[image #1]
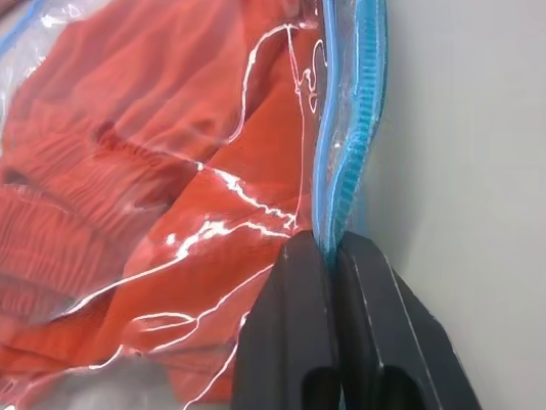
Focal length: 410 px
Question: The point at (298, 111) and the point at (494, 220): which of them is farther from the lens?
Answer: point at (298, 111)

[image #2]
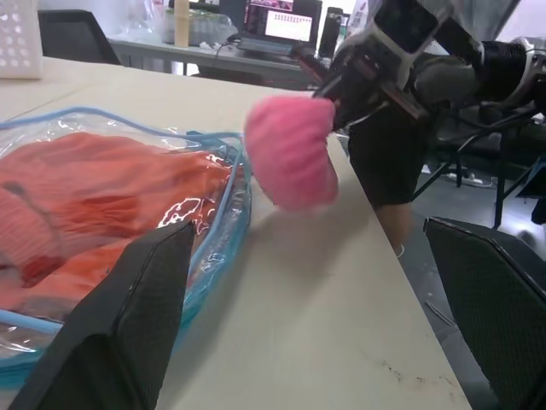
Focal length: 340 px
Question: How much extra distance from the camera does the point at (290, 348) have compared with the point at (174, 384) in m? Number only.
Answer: 0.027

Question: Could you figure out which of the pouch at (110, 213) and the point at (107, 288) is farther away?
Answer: pouch at (110, 213)

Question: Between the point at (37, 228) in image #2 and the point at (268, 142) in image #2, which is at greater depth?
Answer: point at (268, 142) in image #2

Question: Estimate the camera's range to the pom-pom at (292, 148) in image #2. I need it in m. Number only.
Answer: 0.214

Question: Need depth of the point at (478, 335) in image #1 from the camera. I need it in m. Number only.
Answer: 0.091

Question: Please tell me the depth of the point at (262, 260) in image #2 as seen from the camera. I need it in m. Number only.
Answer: 0.225

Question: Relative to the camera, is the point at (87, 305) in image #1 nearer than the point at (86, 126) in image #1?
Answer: yep

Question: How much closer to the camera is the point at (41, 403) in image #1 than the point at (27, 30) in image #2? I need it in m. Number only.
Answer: 0.381

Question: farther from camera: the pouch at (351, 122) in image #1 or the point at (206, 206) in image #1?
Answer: point at (206, 206) in image #1

